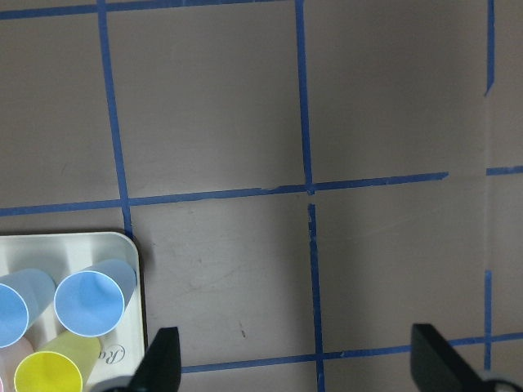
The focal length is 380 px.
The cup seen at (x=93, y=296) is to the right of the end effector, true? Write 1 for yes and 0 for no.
0
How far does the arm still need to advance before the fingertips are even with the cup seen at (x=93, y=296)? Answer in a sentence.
The gripper's remaining advance to be level with the cup seen at (x=93, y=296) is 30.8 cm.
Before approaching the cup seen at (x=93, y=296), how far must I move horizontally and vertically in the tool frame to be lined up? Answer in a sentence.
The alignment correction needed for the cup seen at (x=93, y=296) in the gripper's frame is 23.0 cm to the left and 10.3 cm down.
